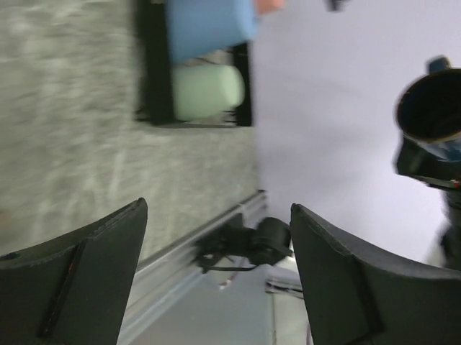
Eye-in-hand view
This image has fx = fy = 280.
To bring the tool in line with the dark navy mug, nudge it right.
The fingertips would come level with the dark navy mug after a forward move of 14cm.
